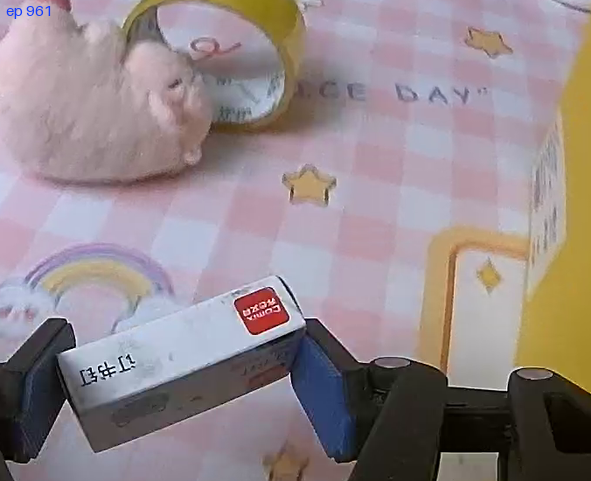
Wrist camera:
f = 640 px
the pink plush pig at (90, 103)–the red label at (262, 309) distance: 7.0 inches
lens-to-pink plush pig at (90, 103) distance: 10.7 inches
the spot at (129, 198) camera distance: 12.3 inches
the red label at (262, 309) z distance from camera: 5.3 inches
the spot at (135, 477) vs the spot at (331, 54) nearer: the spot at (135, 477)
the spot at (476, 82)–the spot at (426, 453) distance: 14.6 inches
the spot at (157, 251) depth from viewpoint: 11.6 inches
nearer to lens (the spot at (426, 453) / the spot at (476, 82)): the spot at (426, 453)
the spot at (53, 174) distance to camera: 11.6 inches
